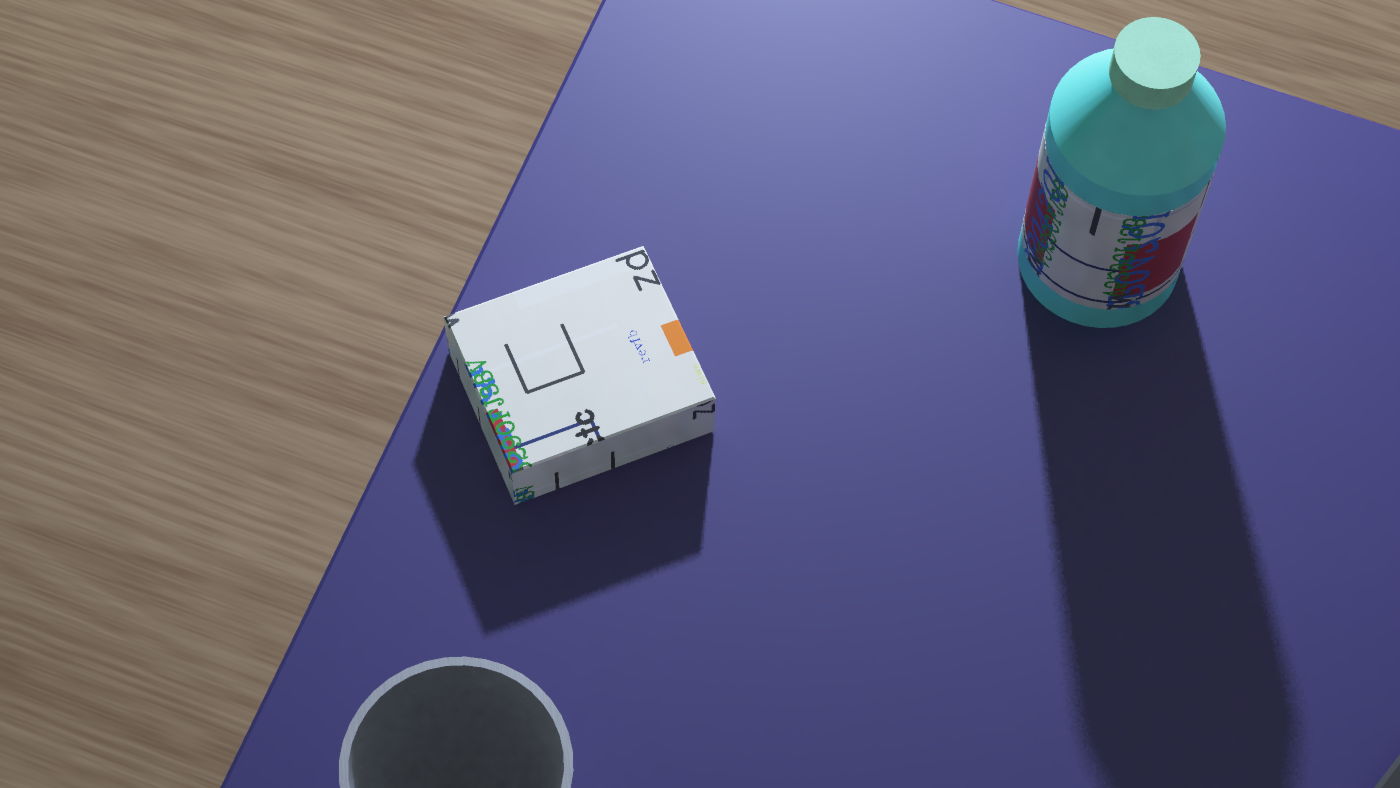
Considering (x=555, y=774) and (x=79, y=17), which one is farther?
(x=79, y=17)

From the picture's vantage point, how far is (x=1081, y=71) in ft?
3.308

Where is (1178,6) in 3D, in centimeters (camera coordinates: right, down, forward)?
(32.6, -26.4, 190.2)

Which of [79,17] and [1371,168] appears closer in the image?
[1371,168]

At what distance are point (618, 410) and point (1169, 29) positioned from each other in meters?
0.242

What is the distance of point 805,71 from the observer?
113.6 cm

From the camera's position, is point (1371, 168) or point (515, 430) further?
point (1371, 168)

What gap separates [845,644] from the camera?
102.1cm

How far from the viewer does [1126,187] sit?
99.5 cm

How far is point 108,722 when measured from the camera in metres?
1.653

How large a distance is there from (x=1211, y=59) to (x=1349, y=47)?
0.312 ft

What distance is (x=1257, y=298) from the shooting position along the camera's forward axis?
1091 mm

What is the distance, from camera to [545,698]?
2.970 feet

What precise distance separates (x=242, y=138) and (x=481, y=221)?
0.561 ft

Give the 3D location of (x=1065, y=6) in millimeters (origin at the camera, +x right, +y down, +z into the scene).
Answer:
(249, -264, 1900)

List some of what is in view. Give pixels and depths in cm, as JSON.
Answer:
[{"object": "bottle", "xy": [1121, 177], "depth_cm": 99.4}]

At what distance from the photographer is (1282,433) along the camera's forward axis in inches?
41.90

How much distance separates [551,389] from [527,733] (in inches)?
6.08
